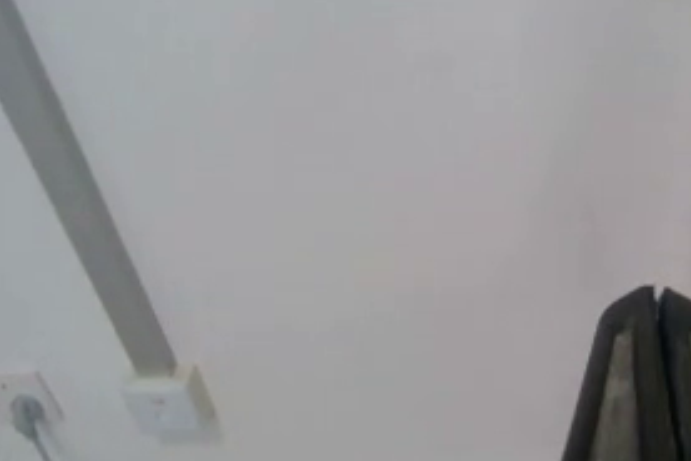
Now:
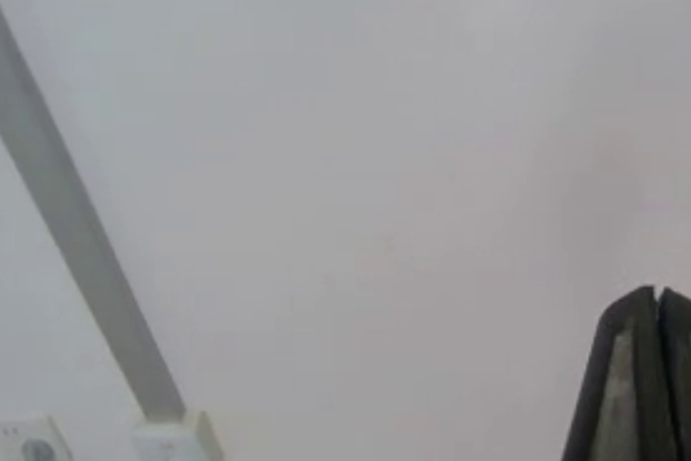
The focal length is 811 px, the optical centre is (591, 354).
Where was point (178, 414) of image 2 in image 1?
[169, 368]
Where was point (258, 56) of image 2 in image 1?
out of view
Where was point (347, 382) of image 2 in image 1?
[342, 335]
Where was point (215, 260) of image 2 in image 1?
[206, 205]
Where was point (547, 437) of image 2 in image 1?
[545, 394]
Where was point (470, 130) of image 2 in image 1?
[464, 67]
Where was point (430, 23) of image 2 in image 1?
out of view
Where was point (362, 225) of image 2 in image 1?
[356, 168]
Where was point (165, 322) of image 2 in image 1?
[155, 272]
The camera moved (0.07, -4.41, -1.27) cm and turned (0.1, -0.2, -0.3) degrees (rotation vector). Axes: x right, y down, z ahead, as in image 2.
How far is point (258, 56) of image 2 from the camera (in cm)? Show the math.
In image 1: out of view, so can't triangulate
Estimated depth ≈ 57.6 cm
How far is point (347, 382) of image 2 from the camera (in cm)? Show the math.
In image 1: (342, 335)
Lens distortion: small
Without the rotation = (342, 335) rotated by (-0.1, 0.2, 0.3) degrees = (345, 335)
Shift in y = 335 − 382 = -47 px
Pixels from centre = 335 − 354 = -19 px
Depth = (focal length × move down − pixels from centre × move ahead) / shift = (811 × (-4.41) − (-19) × (-1.27)) / (-47) = (-3576.51 − 24.13) / (-47) = -3600.64 / (-47) = 76.6 cm
